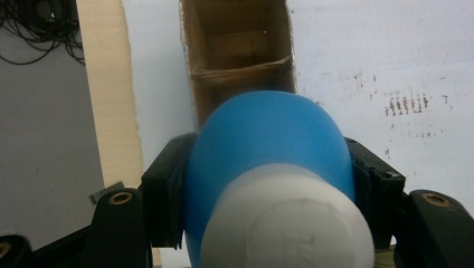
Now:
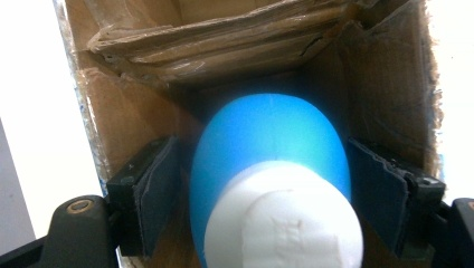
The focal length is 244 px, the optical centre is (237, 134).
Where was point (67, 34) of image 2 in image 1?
[188, 70]
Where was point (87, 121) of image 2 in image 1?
[191, 96]
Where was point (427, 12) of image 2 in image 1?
[293, 74]
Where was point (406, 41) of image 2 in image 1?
[290, 81]
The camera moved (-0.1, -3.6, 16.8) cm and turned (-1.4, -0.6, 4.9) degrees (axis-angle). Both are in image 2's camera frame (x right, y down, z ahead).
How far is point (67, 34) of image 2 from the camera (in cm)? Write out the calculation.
Same point in image 1: (188, 70)
Lens distortion: small
With the camera's turn undone = (188, 70) rotated by (1.4, 0.6, -4.9) degrees = (185, 68)
Shift in x = 185 - 67 = 118 px
Pixels from centre = 185 - 237 = -52 px
Depth = (focal length · move right - pixels from centre · move ahead) / shift = (244 · (-0.1) - (-52) · 16.8) / 118 = (-24.4 - (-873.6)) / 118 = 849.2 / 118 = 7.2 cm
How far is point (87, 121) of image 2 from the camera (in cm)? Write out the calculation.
Same point in image 1: (191, 96)
Lens distortion: small
With the camera's turn undone = (191, 96) rotated by (1.4, 0.6, -4.9) degrees = (190, 94)
Shift in x = 190 - 87 = 103 px
Pixels from centre = 190 - 237 = -47 px
Depth = (focal length · move right - pixels from centre · move ahead) / shift = (244 · (-0.1) - (-47) · 16.8) / 103 = (-24.4 - (-789.6)) / 103 = 765.2 / 103 = 7.4 cm
